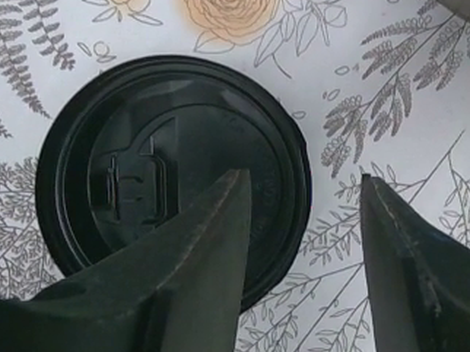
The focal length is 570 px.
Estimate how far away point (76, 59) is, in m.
0.229
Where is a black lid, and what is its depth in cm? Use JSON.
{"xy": [156, 127], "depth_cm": 20.3}
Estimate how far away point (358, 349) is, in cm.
24.0
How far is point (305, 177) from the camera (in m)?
0.200
